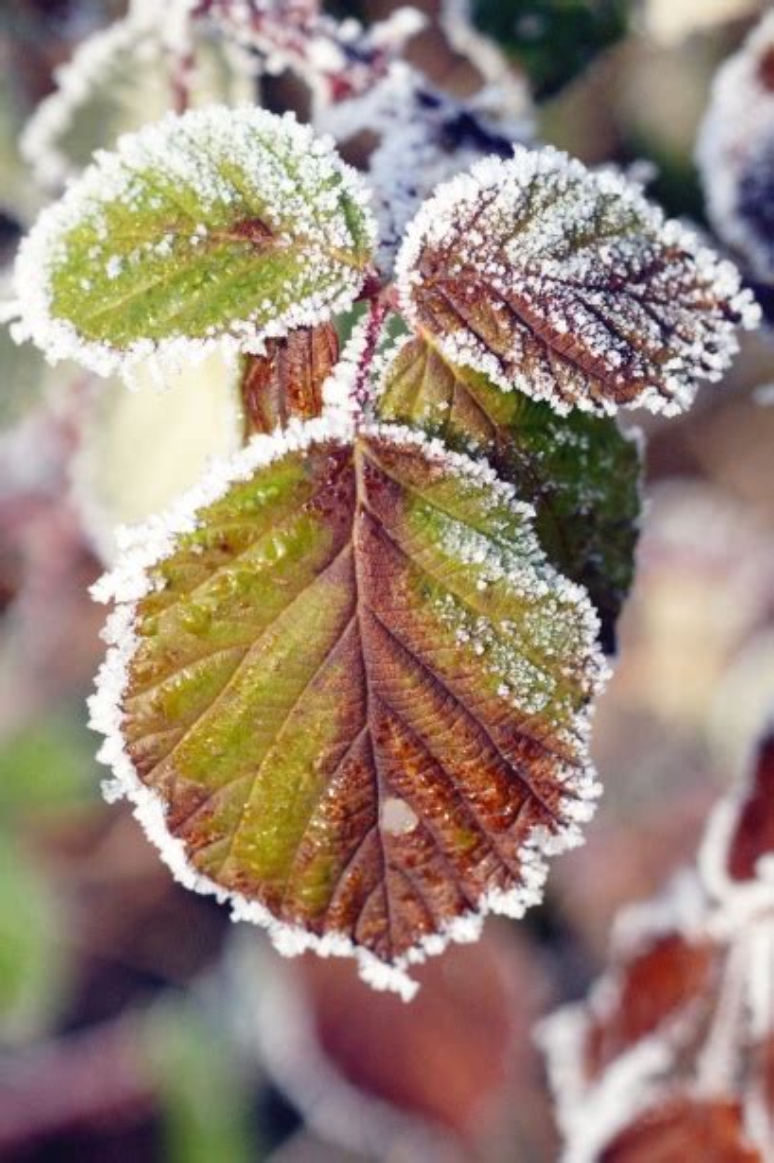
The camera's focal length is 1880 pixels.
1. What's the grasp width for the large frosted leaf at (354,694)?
2.1 inches.
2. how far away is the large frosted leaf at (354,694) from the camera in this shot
7.8 inches.
